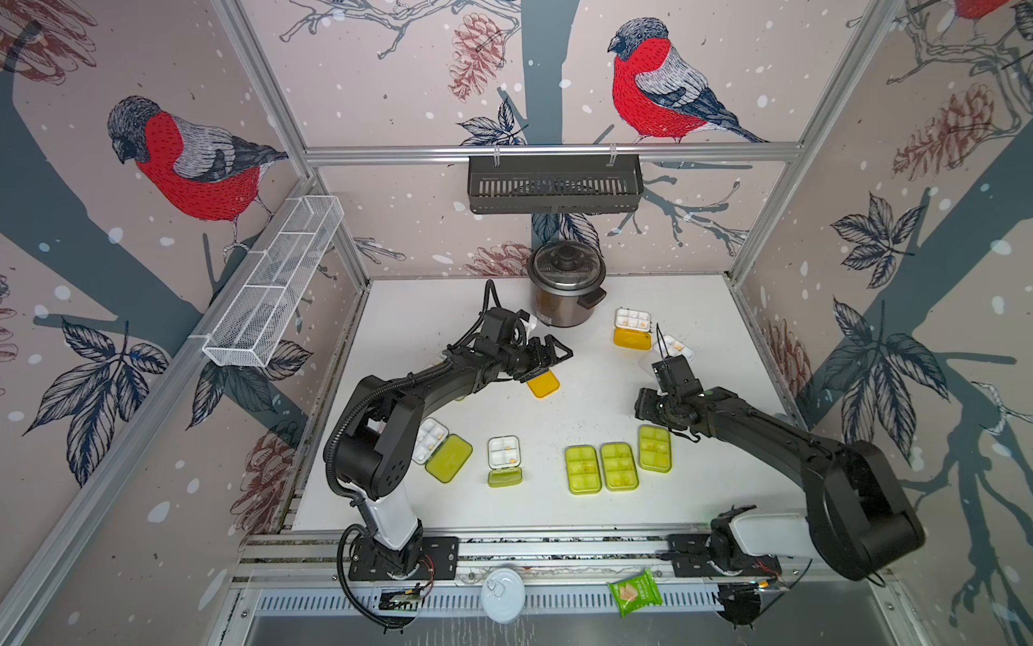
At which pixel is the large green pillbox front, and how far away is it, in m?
(619, 463), 0.858 m
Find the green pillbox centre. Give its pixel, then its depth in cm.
(582, 467), 85.5 cm
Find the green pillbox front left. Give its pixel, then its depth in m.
(444, 453), 0.884 m
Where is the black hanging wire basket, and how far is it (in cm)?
(613, 183), 95.8 cm
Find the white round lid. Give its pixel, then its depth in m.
(502, 595), 0.665 m
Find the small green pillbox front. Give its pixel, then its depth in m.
(504, 453), 0.876 m
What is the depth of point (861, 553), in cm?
41.5
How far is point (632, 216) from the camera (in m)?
1.12
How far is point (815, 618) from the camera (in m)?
0.70
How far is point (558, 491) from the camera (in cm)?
83.7
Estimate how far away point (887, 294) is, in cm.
69.8
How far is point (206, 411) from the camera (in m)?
0.69
